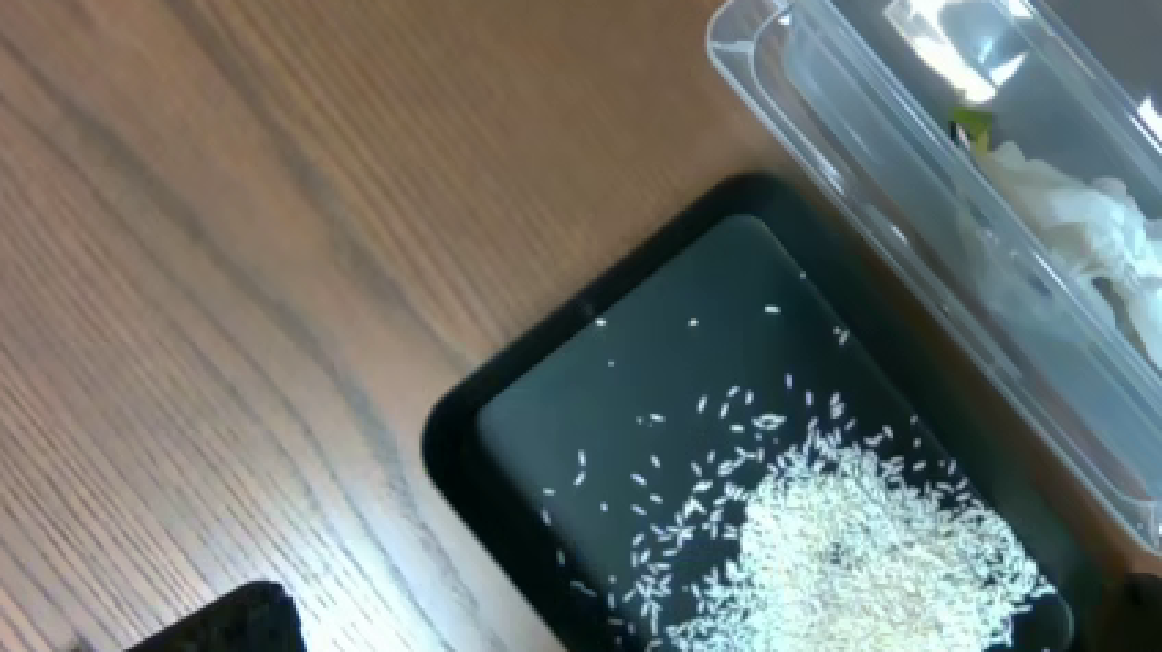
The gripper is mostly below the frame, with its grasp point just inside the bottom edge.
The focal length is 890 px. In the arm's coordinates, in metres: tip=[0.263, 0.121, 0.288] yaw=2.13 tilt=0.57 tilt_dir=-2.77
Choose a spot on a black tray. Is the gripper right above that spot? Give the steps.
Black tray: at (749, 269)
Going straight down, the gripper lands at: (606, 460)
Gap right in the picture ≈ 0.062 m
Gap up in the picture ≈ 0.085 m
Picture right, in the arm's axes = (cos(yaw), sin(yaw)) = (cos(2.13), sin(2.13)) = (-0.531, 0.848)
Picture up, in the arm's axes = (-sin(yaw), cos(yaw)) = (-0.848, -0.531)
Move = gap right × picture right + gap up × picture up = 0.062 × (-0.531, 0.848) + 0.085 × (-0.848, -0.531) = (-0.105, 0.007) m
Goal = tip + move = (0.263, 0.121) + (-0.105, 0.007) = (0.158, 0.128) m
Distance to move = √((-0.105)² + 0.007²) = 0.105 m
Lined up (within 0.02 m)? 0.105 ≥ 0.02, so no
